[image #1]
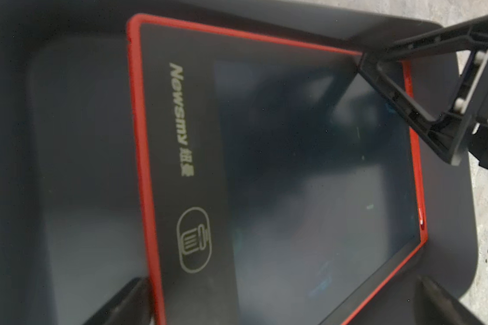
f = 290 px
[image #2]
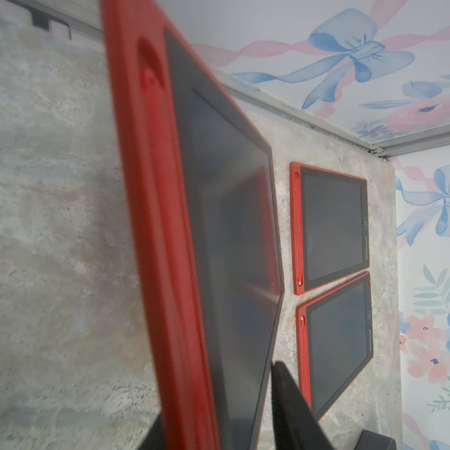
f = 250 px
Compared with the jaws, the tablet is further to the right in the image.
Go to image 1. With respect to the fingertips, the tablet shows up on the right side of the frame.
